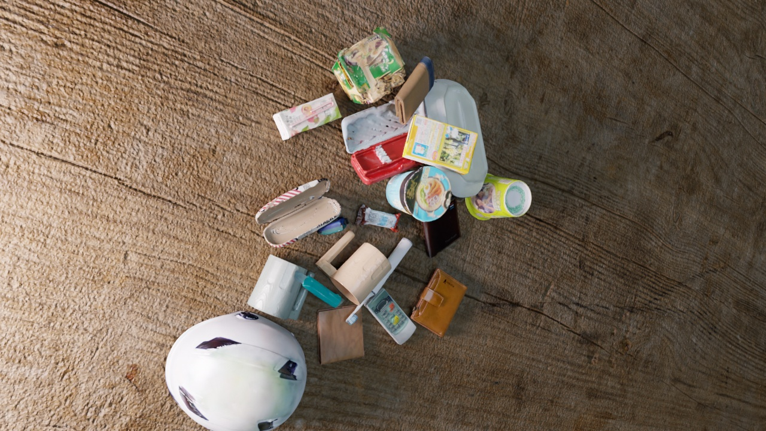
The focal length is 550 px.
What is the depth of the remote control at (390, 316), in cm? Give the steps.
Edge pixels: (373, 296), (409, 338)
Real span across the line of sight ≈ 12.0 cm
Apparent span = √((409 - 373)² + (338 - 296)²) = 55 px
Depth = focal length · real span / apparent span = 550 · 12.0 / 55 = 120.0 cm
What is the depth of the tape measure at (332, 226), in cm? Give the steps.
Edge pixels: (321, 234), (347, 219)
Real span across the line of sight ≈ 6.1 cm
Apparent span = √((347 - 321)² + (234 - 219)²) = 30 px
Depth = focal length · real span / apparent span = 550 · 6.1 / 30 = 111.8 cm
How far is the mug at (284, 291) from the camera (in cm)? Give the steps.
Edge pixels: (291, 262), (270, 315)
Real span across the line of sight ≈ 11.0 cm
Apparent span = √((291 - 270)² + (315 - 262)²) = 57 px
Depth = focal length · real span / apparent span = 550 · 11.0 / 57 = 106.1 cm
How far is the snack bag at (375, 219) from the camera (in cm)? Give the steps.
Edge pixels: (357, 213), (398, 221)
Real span across the line of sight ≈ 8.9 cm
Apparent span = √((398 - 357)² + (221 - 213)²) = 42 px
Depth = focal length · real span / apparent span = 550 · 8.9 / 42 = 116.5 cm
